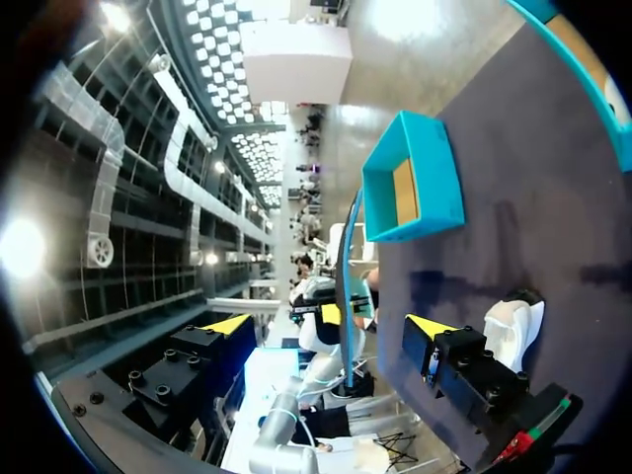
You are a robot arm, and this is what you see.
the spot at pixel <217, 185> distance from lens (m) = 6.9
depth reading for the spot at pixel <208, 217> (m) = 6.6
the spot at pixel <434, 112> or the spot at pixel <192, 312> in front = spot at pixel <434, 112>
